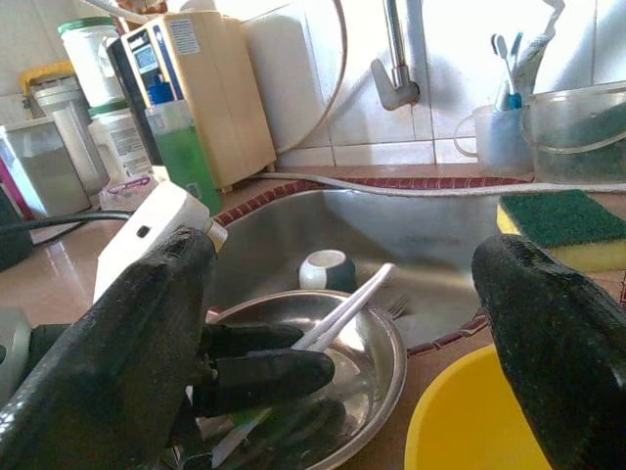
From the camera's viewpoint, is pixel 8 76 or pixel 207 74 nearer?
pixel 207 74

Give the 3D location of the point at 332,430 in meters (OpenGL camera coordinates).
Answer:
(0.010, -0.103, -0.201)

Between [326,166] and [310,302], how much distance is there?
1.574 ft

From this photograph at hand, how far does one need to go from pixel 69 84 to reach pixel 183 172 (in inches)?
24.17

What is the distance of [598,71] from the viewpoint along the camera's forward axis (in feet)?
1.405

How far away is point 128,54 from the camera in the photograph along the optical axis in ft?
2.134

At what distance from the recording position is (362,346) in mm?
236

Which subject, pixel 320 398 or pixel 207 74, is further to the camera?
pixel 207 74

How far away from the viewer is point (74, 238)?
0.665 m

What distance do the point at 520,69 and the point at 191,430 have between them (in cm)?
44.5

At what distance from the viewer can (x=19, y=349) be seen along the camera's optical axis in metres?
0.148

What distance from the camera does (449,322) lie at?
491 millimetres

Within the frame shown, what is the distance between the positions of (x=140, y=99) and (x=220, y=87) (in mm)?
165

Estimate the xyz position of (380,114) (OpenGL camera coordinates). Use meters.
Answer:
(0.107, 0.181, -0.615)

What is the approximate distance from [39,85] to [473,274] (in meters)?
1.131

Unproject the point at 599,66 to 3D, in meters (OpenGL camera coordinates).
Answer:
(0.314, 0.178, -0.426)

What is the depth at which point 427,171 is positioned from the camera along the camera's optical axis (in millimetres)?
566

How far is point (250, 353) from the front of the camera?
20.3 centimetres

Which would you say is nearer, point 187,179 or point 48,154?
point 187,179

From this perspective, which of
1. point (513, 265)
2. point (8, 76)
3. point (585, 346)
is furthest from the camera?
point (8, 76)

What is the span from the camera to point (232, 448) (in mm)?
197

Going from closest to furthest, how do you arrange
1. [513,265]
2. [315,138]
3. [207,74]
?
[513,265] < [207,74] < [315,138]

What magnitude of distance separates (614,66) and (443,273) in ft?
0.995
